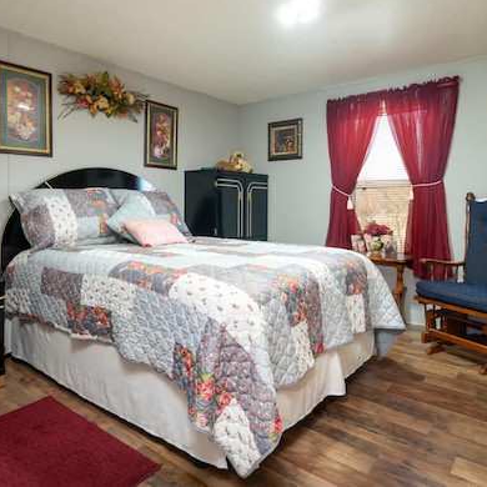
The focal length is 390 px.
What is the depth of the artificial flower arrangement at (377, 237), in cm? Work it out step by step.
Opposite edges: (363, 236), (393, 236)
Real span ≈ 28.9 cm
Span in the image = 393 − 363 = 30 px
Distance = focal length × real span / span in the image = 390 × 28.9 / 30 = 375.7 cm
